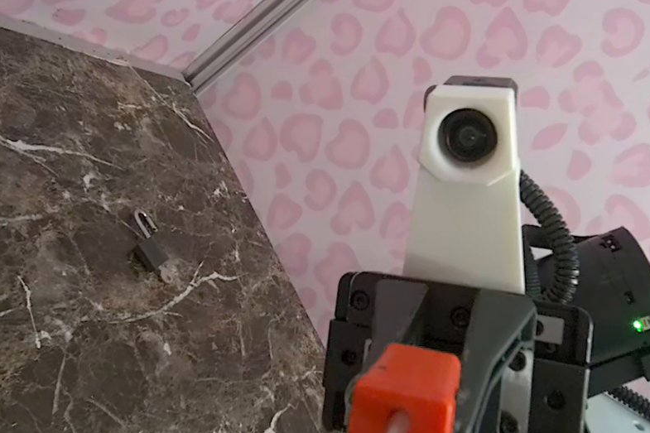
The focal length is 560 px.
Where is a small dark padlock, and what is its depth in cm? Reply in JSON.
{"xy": [151, 254], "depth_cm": 55.8}
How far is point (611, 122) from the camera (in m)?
0.738
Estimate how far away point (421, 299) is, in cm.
20.7
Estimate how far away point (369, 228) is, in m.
0.844
